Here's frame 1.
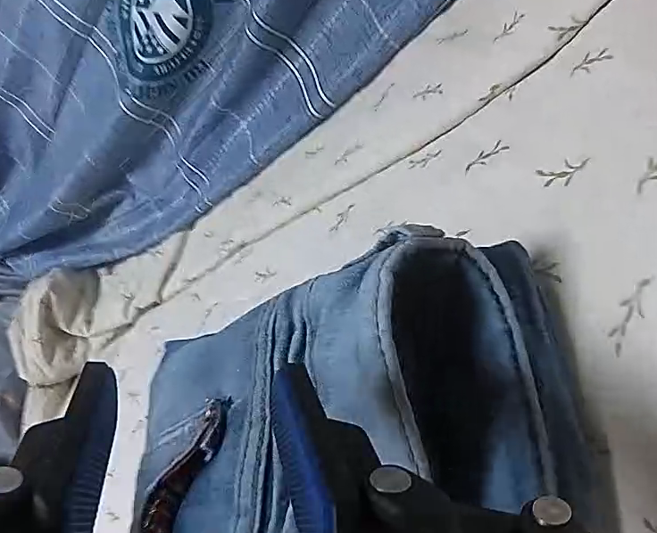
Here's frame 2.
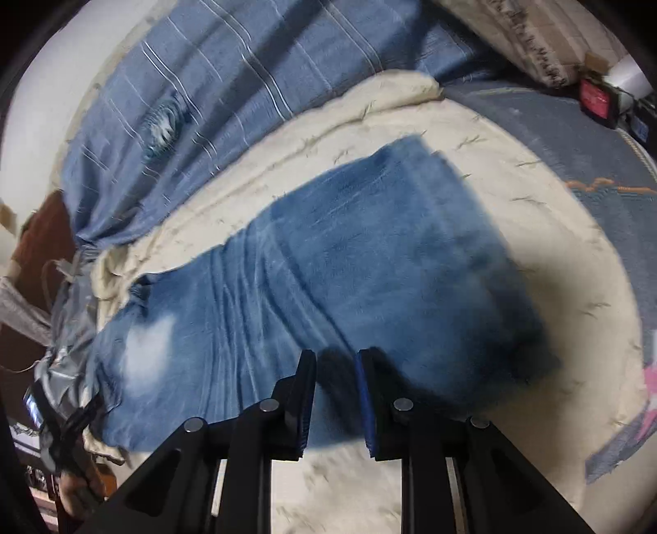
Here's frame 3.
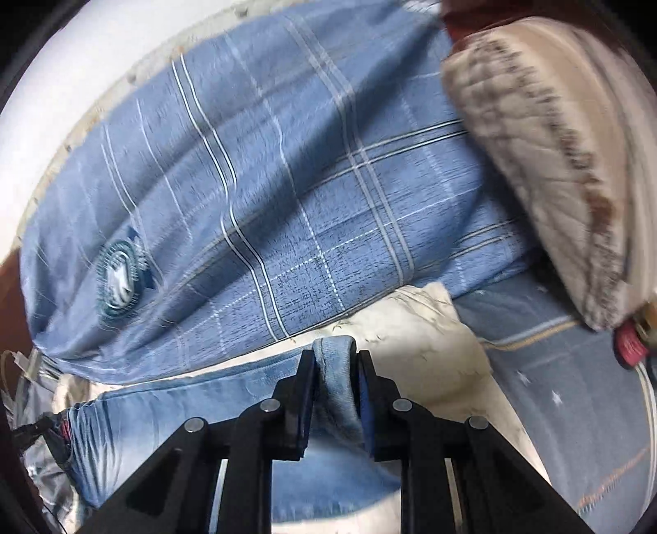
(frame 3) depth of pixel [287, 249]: 25.8 cm
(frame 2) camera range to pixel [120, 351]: 25.7 cm
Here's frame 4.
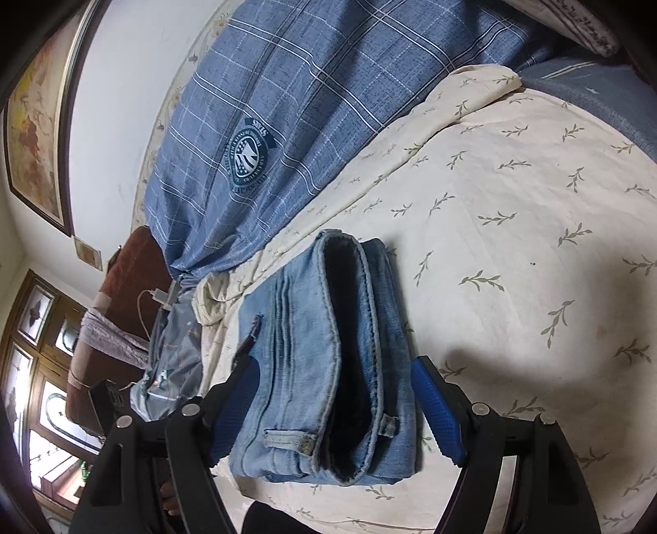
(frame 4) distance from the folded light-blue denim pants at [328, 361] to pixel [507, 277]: 12.3 cm
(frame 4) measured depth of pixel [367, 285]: 17.7 cm
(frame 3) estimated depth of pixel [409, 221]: 24.2 cm
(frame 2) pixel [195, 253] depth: 28.7 cm
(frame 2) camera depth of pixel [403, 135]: 19.0 cm
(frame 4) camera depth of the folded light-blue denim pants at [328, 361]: 16.1 cm
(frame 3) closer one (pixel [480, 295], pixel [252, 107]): pixel [252, 107]
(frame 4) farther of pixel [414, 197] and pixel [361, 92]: pixel [361, 92]
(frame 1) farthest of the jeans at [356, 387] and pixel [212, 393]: pixel [212, 393]
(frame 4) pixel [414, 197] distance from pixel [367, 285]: 10.4 cm
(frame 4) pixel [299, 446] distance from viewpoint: 11.4 cm
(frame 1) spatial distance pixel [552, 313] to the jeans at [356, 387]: 8.5 cm
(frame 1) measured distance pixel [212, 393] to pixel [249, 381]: 2.7 cm
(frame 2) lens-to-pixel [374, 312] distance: 13.2 cm
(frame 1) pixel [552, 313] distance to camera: 19.9 cm
